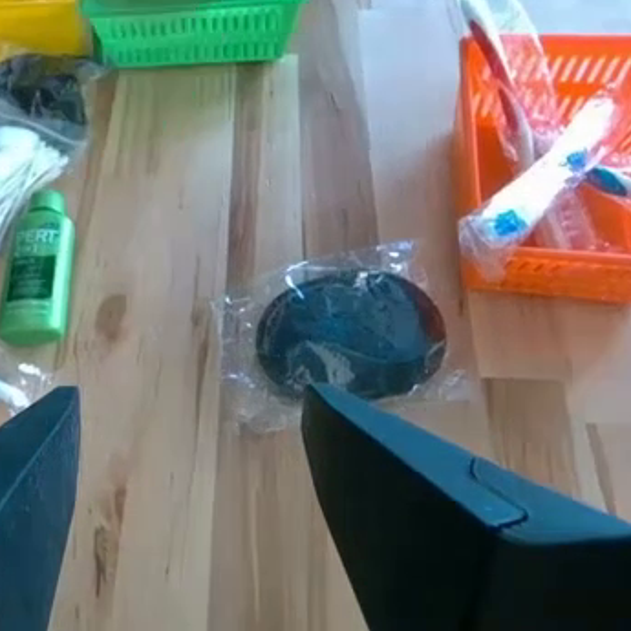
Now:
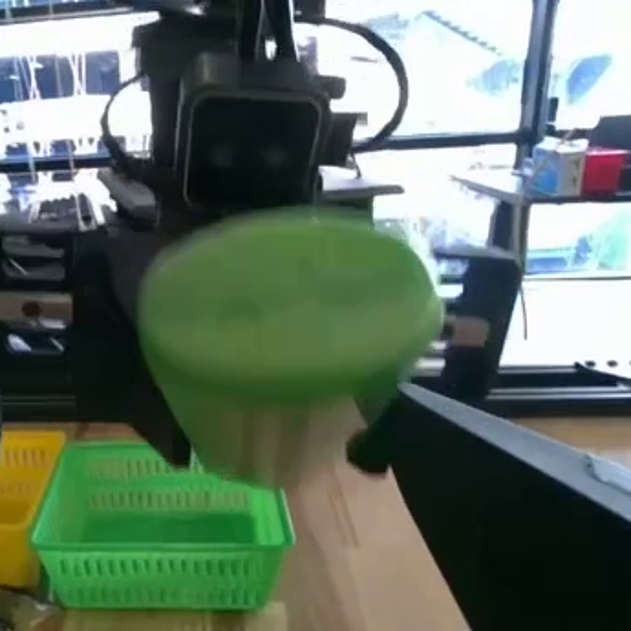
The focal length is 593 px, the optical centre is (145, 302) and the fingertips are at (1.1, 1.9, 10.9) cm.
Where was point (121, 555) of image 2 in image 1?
[161, 17]
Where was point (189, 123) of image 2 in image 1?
out of view
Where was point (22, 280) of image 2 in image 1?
out of view
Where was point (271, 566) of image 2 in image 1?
[289, 17]
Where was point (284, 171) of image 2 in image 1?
out of view
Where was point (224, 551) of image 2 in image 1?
[249, 6]
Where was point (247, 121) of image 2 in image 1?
out of view
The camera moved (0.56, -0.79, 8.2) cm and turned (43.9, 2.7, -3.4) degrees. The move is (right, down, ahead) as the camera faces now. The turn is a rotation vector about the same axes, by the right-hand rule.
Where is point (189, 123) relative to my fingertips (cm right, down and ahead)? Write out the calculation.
Match in image 1: out of view, so can't triangulate
Depth ≈ 19.6 cm
Right of the camera = (x - centre x) × depth / focal length = (189 - 145) × 19.6 / 593 = 1.5 cm
Down from the camera = (y - centre y) × depth / focal length = (123 - 302) × 19.6 / 593 = -5.9 cm
Offset = (right, down, depth) - fingertips = (1.5, -5.9, 19.6) - (1.1, 1.9, 10.9) = (0.4, -7.8, 8.7) cm
Is that point where the fingertips would close? no
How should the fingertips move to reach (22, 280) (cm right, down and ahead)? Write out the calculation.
Match in image 1: out of view, so can't triangulate
Depth ≈ 20.9 cm
Right of the camera = (x - centre x) × depth / focal length = (22 - 145) × 20.9 / 593 = -4.3 cm
Down from the camera = (y - centre y) × depth / focal length = (280 - 302) × 20.9 / 593 = -0.8 cm
Offset = (right, down, depth) - fingertips = (-4.3, -0.8, 20.9) - (1.1, 1.9, 10.9) = (-5.4, -2.7, 10.0) cm
Is that point where the fingertips would close? no
